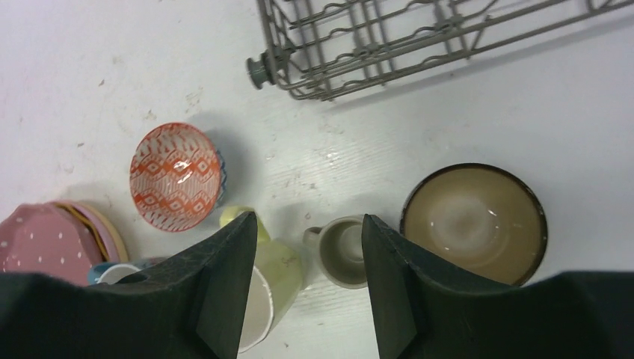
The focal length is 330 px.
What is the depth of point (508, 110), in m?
0.31
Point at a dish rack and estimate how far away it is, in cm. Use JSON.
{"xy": [339, 50], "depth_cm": 35.5}
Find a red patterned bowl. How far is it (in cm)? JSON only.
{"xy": [177, 167], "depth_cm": 39.6}
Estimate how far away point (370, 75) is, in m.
0.34
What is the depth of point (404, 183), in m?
0.34
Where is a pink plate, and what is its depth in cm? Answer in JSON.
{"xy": [47, 244], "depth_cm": 40.4}
